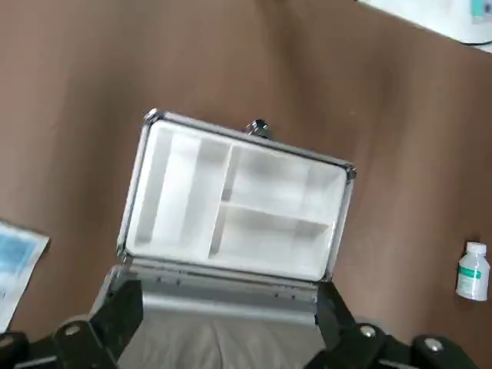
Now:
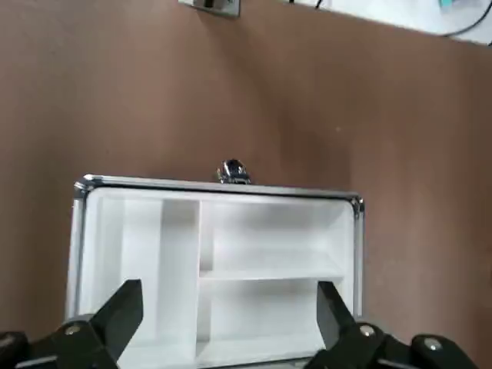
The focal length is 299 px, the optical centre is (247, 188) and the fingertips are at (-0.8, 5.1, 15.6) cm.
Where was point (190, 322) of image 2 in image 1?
[208, 232]
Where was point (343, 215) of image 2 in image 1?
[338, 179]
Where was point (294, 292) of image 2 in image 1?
[289, 230]
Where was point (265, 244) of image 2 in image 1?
[273, 189]
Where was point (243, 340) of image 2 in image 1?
[244, 256]
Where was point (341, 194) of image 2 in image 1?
[340, 162]
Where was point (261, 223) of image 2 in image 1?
[273, 171]
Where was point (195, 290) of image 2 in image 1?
[216, 210]
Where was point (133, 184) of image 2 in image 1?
[185, 123]
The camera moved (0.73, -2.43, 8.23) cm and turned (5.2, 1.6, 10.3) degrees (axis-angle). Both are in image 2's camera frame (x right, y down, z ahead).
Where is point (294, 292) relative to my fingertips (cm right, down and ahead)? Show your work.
Match in image 1: (289, 230)
Lens distortion: small
With the camera's turn undone = (289, 230) rotated by (-5.2, -1.6, -10.3) degrees = (291, 250)
Disparity in y = 250 - 292 = -42 px
Pixels from centre = 250 - 188 = 62 px
Depth = (focal length * move down - pixels from centre * move ahead) / disparity = (299 * (-2.43) - 62 * 8.23) / (-42) = (-726.57 - 510.26) / (-42) = -1236.83 / (-42) = 29.4 cm
Right of the camera = (x - centre x) * depth / focal length = (294 - 247) * 29.4 / 299 = 4.6 cm
Down from the camera = (y - centre y) * depth / focal length = (292 - 188) * 29.4 / 299 = 10.2 cm
From the fingertips = (right, down, depth) - fingertips = (4.6, 10.2, 29.4) - (-0.8, 5.1, 15.6) = (5.4, 5.1, 13.8) cm
Between the fingers? no
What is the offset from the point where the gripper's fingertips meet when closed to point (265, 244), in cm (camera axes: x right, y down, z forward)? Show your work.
Match in image 1: (273, 189)
Lens distortion: small
With the camera's turn undone = (273, 189) rotated by (-5.2, -1.6, -10.3) degrees = (267, 212)
Disparity in y = 212 - 244 = -32 px
Pixels from centre = 212 - 188 = 24 px
Depth = (focal length * move down - pixels from centre * move ahead) / disparity = (299 * (-2.43) - 24 * 8.23) / (-32) = (-726.57 - 197.52) / (-32) = -924.09 / (-32) = 28.9 cm
Right of the camera = (x - centre x) * depth / focal length = (265 - 247) * 28.9 / 299 = 1.7 cm
Down from the camera = (y - centre y) * depth / focal length = (244 - 188) * 28.9 / 299 = 5.4 cm
From the fingertips = (right, down, depth) - fingertips = (1.7, 5.4, 28.9) - (-0.8, 5.1, 15.6) = (2.5, 0.3, 13.3) cm
Between the fingers? no
